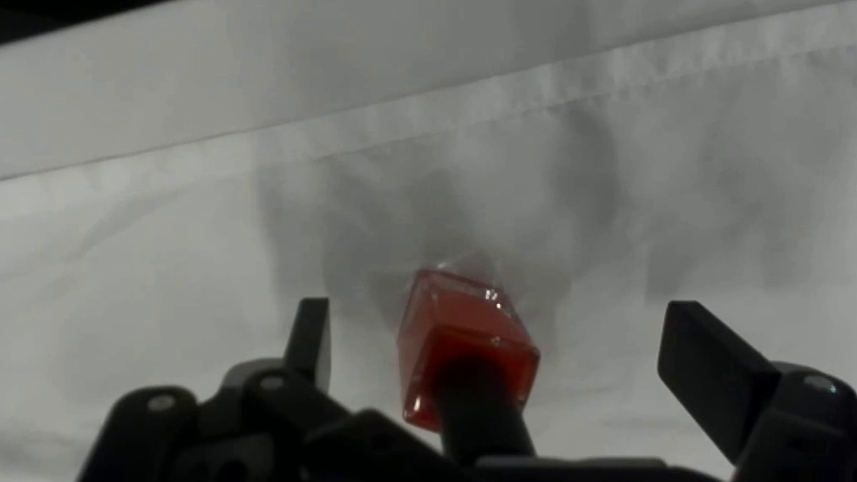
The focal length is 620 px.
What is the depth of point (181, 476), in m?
0.101
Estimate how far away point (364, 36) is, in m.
0.166
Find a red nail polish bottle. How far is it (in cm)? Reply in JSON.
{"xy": [471, 324], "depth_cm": 14.7}
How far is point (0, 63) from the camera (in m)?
0.168
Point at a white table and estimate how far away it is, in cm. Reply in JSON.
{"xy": [131, 265], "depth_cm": 18.2}
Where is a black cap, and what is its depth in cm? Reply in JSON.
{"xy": [484, 425], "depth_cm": 11.9}
